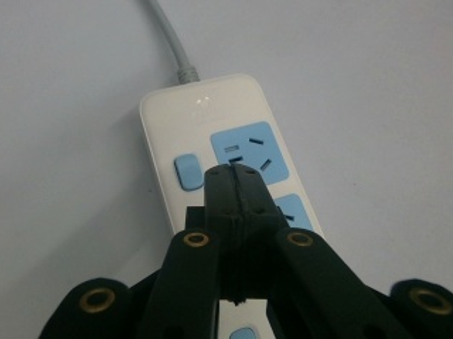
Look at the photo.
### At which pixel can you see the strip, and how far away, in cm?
(213, 117), 17 cm

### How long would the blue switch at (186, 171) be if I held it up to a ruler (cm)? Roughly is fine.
Roughly 2 cm.

